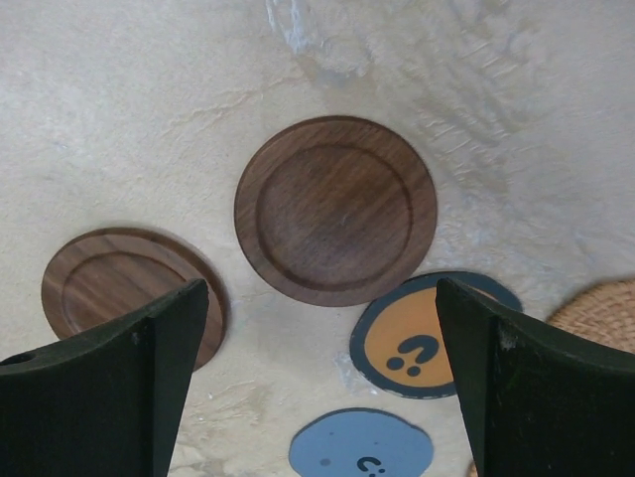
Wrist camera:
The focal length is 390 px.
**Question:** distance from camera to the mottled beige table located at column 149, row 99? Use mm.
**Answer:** Looks like 156mm.

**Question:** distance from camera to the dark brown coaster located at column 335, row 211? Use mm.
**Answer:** Looks like 173mm.

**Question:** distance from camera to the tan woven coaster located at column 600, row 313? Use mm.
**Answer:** Looks like 199mm.

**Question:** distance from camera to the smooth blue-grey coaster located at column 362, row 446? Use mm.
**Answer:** Looks like 242mm.

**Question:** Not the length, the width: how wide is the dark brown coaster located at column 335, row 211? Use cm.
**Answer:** The dark brown coaster located at column 335, row 211: about 9.0cm.

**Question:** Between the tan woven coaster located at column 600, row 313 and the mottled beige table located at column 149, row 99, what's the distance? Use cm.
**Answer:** My estimate is 23.8cm.

